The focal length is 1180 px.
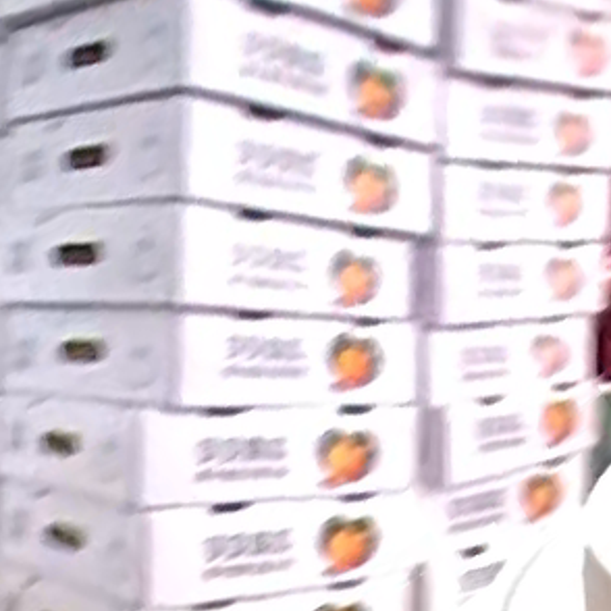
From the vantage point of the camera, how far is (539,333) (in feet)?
4.447

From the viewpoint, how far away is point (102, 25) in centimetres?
100.5

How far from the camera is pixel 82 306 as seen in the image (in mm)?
1032

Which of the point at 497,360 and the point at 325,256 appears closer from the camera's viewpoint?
the point at 325,256

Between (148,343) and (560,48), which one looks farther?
(560,48)

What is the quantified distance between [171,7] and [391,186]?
0.960 ft

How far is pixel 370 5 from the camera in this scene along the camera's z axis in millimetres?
1096

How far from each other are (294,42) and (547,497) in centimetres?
63.0

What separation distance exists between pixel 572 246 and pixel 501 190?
146 mm

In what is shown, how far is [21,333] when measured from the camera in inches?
42.79

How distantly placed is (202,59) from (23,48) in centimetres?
20.0

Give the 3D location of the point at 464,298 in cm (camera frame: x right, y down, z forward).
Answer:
(16.5, -0.7, 125.4)

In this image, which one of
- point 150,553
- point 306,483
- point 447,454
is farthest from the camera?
point 447,454

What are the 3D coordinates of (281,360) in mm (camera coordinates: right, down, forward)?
(-21, 49, 1064)

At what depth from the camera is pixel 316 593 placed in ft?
3.562

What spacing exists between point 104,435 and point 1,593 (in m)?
0.241

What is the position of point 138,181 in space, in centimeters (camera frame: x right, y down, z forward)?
(-13.7, -10.1, 97.5)

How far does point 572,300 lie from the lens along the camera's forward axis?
1404mm

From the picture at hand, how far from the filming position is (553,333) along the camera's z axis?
138.3 cm

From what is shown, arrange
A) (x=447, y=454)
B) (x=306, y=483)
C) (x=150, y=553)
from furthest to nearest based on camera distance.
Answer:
1. (x=447, y=454)
2. (x=306, y=483)
3. (x=150, y=553)

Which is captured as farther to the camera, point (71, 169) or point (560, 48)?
point (560, 48)

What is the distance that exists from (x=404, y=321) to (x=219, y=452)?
268 mm

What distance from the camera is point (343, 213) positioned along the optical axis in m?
1.110
